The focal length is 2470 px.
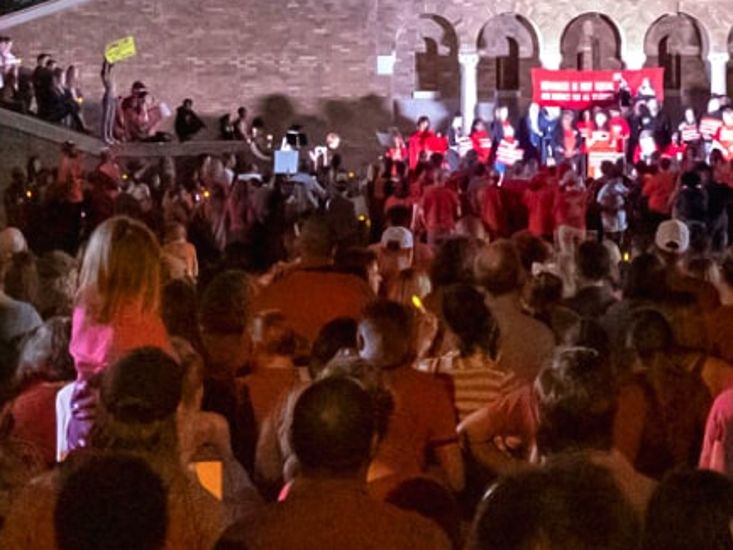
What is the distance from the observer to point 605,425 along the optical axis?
6676 millimetres

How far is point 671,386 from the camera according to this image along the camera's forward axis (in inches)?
332

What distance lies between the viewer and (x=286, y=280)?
11.1 metres

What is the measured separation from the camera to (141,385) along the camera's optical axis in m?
6.05

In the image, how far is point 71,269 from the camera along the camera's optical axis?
11150 millimetres

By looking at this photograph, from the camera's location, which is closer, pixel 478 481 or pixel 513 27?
pixel 478 481

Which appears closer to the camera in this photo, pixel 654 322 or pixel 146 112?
pixel 654 322

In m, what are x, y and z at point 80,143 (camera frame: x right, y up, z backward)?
(-4.19, 1.95, -36.94)

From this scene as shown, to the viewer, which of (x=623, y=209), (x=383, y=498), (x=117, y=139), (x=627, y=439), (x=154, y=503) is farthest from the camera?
(x=117, y=139)

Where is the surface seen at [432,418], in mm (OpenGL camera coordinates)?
(208, -454, -7802)

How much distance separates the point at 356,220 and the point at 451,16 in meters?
21.9

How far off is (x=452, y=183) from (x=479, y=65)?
18284 millimetres

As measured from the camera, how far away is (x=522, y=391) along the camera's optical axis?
26.7 feet

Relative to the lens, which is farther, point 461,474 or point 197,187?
point 197,187

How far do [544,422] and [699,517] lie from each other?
173 centimetres

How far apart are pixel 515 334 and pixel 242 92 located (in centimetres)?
3229

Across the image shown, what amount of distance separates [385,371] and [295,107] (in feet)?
112

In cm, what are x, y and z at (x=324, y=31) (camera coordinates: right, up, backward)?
(-71, 412, -4196)

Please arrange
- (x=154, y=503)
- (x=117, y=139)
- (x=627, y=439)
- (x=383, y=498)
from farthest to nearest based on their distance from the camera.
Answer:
1. (x=117, y=139)
2. (x=627, y=439)
3. (x=383, y=498)
4. (x=154, y=503)

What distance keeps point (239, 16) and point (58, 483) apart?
37.1 m

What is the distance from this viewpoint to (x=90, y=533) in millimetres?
4790

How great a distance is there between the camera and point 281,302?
11001mm

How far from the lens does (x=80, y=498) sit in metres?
4.86
